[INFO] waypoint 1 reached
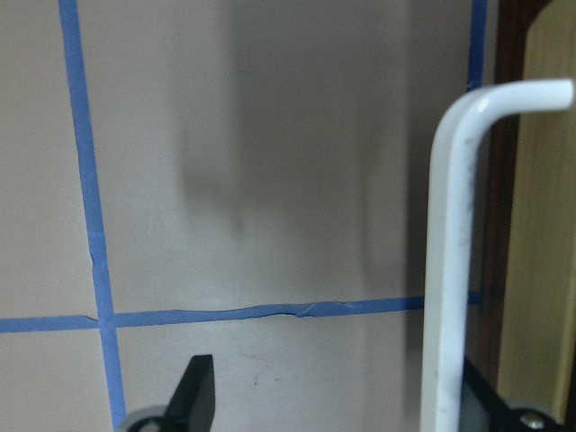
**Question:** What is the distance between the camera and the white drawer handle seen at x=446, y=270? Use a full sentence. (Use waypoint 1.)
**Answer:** The distance from the camera to the white drawer handle seen at x=446, y=270 is 14.2 cm.

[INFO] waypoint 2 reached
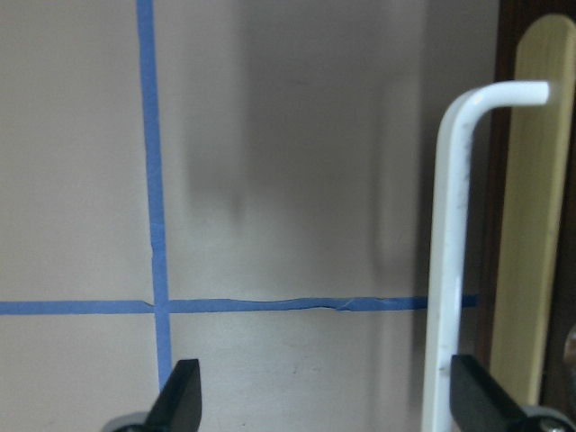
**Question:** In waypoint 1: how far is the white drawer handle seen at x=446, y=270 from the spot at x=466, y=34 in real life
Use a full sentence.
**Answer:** The white drawer handle seen at x=446, y=270 lies at a distance from the spot at x=466, y=34 of about 18.6 cm.

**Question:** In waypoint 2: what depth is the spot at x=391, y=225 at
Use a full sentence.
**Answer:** Looking through the camera, the spot at x=391, y=225 is about 30.1 cm away.

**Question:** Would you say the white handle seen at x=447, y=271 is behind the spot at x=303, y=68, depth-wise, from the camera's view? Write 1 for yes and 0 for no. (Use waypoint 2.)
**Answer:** 0

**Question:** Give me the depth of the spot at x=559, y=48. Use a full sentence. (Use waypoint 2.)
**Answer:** The spot at x=559, y=48 lies at roughly 13.7 cm from the camera.

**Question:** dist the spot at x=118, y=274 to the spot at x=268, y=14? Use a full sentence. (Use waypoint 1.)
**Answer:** The distance of the spot at x=118, y=274 from the spot at x=268, y=14 is about 18.7 cm.

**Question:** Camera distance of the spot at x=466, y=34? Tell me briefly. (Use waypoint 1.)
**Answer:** The spot at x=466, y=34 is at a depth of 26.0 cm.

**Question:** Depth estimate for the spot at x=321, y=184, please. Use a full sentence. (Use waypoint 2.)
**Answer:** The spot at x=321, y=184 has a depth from the camera of 29.1 cm.

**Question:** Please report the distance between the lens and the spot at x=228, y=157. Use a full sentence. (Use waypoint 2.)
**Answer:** The distance from the camera to the spot at x=228, y=157 is 28.2 cm.

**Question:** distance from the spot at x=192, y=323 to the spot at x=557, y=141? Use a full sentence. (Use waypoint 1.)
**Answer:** Measured point to point, the spot at x=192, y=323 and the spot at x=557, y=141 are 23.3 cm apart.

